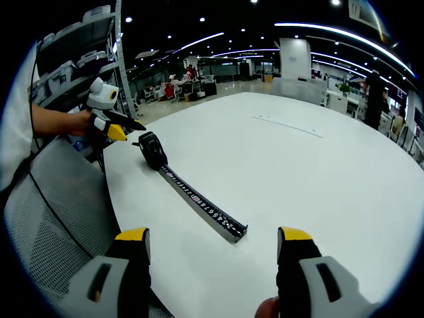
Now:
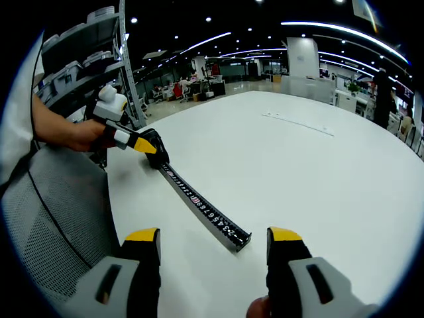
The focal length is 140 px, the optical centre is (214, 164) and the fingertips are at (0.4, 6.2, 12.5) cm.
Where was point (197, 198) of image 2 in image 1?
[197, 197]
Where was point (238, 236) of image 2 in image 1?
[236, 228]
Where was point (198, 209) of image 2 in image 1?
[199, 206]
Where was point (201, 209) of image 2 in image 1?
[202, 206]
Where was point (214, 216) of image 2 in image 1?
[214, 212]
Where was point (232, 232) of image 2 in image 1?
[231, 226]
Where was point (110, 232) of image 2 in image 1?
[114, 231]
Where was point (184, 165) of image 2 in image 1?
[182, 166]
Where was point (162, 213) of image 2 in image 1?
[164, 211]
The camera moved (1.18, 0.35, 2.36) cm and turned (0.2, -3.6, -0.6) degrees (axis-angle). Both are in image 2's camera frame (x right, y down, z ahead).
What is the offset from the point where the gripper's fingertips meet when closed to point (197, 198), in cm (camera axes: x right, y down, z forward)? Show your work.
Match in image 1: (197, 197)
Lens distortion: small
Corrected for the turn = (197, 197) rotated by (-0.2, 3.6, 0.6) degrees = (206, 197)
Parallax in x = 206 - 197 = 9 px, too small to triangulate
Depth by eye ≈ 21.5 cm
Right of the camera ≈ -2.7 cm
Down from the camera ≈ 5.4 cm
From the fingertips = (right, down, depth) - fingertips = (-2.7, 5.4, 21.5) - (0.4, 6.2, 12.5) = (-3.1, -0.8, 9.0) cm
Would the fingertips close on that exact spot? no
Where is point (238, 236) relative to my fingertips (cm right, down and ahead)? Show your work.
Match in image 1: (236, 228)
Lens distortion: small
Corrected for the turn = (236, 228) rotated by (-0.2, 3.6, 0.6) degrees = (244, 230)
Parallax in x = 244 - 238 = 6 px, too small to triangulate
Depth by eye ≈ 15.0 cm
Right of the camera ≈ 2.9 cm
Down from the camera ≈ 8.6 cm
From the fingertips = (right, down, depth) - fingertips = (2.9, 8.6, 15.0) - (0.4, 6.2, 12.5) = (2.5, 2.4, 2.5) cm
Would the fingertips close on that exact spot? no
